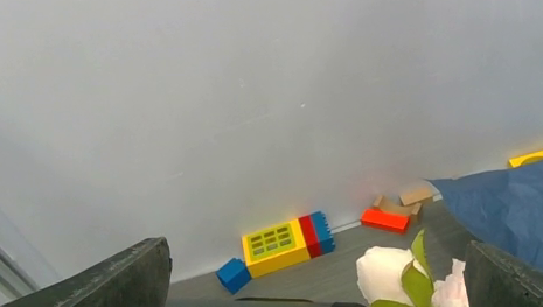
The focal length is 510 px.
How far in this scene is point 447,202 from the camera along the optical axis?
2.123 feet

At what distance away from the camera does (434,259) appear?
717 millimetres

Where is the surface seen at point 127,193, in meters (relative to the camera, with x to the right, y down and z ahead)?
(-0.204, 0.058, 0.747)

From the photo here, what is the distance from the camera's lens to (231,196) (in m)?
0.778

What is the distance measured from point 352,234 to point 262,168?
18.5 centimetres

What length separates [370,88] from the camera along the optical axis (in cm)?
70.4

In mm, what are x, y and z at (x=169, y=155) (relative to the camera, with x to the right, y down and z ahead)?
(-139, 4, 722)

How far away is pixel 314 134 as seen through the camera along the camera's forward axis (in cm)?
73.6

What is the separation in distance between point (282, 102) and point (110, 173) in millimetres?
257

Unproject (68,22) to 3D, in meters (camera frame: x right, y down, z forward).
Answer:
(-0.226, -0.145, 0.603)

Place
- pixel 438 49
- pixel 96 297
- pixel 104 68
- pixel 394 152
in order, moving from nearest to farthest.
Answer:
pixel 96 297 → pixel 104 68 → pixel 438 49 → pixel 394 152

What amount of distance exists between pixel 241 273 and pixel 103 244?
8.47 inches

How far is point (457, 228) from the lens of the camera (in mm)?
750

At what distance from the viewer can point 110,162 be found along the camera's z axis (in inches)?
28.12

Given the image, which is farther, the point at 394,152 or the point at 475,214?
the point at 394,152

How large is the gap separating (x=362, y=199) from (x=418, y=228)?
104mm

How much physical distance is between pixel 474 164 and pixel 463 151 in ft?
0.131

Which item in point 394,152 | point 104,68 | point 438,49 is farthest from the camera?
point 394,152

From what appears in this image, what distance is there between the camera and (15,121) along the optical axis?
2.164 ft

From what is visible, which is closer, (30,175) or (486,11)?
(486,11)

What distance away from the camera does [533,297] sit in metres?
0.094

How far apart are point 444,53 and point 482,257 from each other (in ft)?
2.013
